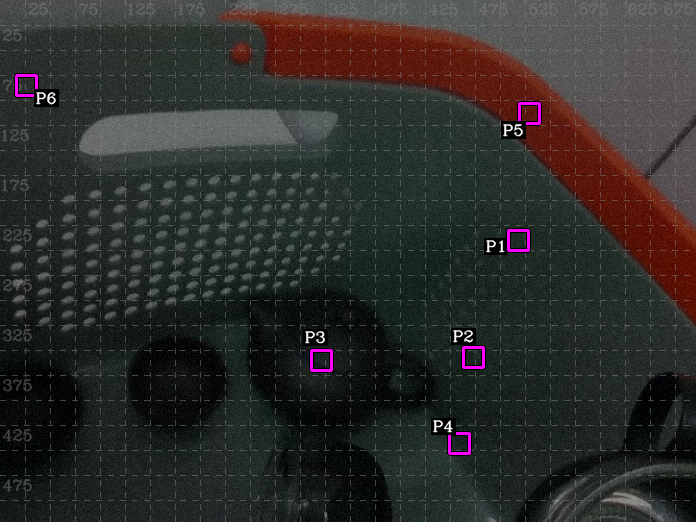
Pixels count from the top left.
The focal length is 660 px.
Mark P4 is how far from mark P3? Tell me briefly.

10.1 cm

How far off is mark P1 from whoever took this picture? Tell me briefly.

Maybe 31.8 cm.

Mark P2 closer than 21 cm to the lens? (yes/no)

no

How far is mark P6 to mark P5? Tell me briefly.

They're about 20.3 cm apart.

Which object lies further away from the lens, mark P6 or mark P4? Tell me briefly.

Mark P4, it's more distant.

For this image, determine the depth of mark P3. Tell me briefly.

It's 34.0 cm away.

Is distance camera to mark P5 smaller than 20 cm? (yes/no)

no

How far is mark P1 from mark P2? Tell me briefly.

They're about 7.5 cm apart.

